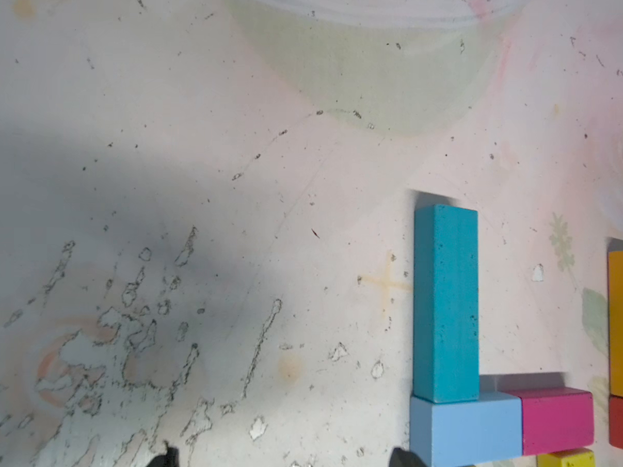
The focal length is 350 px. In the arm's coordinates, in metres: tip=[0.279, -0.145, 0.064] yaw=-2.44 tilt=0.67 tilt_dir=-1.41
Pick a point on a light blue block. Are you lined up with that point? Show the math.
Light blue block: at (463, 429)
Spot straight below the gripper: (238, 395)
Error right in the image ≈ 0.105 m
Error up in the image ≈ -0.020 m
Image right, in the arm's axes = (cos(yaw), sin(yaw)) = (cos(-2.44), sin(-2.44)) = (-0.764, -0.645)
Image up, in the arm's axes = (-sin(yaw), cos(yaw)) = (0.645, -0.764)
Move = error right × image right + error up × image up = 0.105 × (-0.764, -0.645) + (-0.020) × (0.645, -0.764) = (-0.093, -0.052) m
Goal = tip + move = (0.279, -0.145) + (-0.093, -0.052) = (0.186, -0.197) m
Length of the move = √((-0.093)² + (-0.052)²) = 0.107 m
Lined up (within 0.02 m)? 0.107 ≥ 0.02, so no
